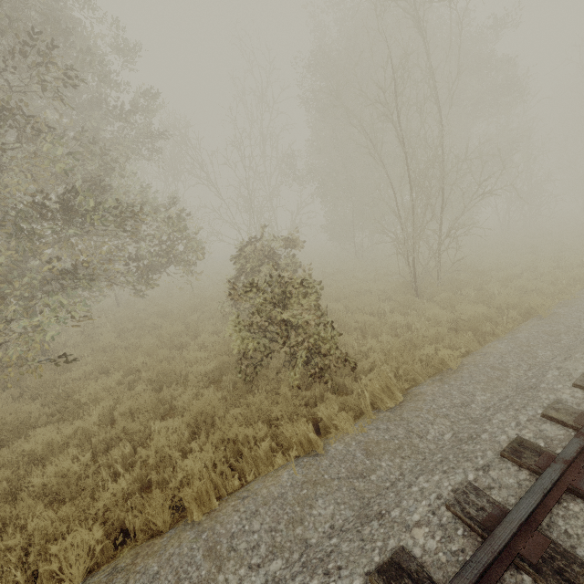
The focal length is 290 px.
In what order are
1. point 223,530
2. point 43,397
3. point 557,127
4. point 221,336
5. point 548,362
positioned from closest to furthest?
point 223,530
point 548,362
point 43,397
point 221,336
point 557,127

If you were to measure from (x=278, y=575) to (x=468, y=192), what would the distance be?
20039 mm

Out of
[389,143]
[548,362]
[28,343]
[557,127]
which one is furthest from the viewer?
[557,127]

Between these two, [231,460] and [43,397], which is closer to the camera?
[231,460]

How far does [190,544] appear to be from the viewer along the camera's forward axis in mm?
2918

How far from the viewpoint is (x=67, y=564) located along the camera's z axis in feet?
9.82

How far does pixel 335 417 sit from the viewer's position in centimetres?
458

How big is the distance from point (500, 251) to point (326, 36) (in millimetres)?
19748

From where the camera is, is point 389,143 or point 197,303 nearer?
point 197,303

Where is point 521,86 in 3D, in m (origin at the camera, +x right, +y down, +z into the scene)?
(13.77, -12.34, 17.52)

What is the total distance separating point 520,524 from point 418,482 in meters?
0.92

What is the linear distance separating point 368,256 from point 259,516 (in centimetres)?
1679

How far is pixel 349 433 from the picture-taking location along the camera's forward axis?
13.6 feet

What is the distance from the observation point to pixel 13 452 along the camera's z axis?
16.6 feet

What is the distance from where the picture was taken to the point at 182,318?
11.1 meters

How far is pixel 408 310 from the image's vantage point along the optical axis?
902 centimetres

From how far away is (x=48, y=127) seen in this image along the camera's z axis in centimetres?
546

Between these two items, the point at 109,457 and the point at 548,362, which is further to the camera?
the point at 548,362

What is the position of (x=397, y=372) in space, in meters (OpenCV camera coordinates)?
(2.10, 1.61, 5.80)

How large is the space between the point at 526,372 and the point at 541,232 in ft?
65.6

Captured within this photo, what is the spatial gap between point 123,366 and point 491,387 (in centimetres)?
801

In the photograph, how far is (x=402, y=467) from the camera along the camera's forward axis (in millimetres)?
3416

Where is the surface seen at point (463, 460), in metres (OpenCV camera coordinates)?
(1.90, 1.87, 3.25)
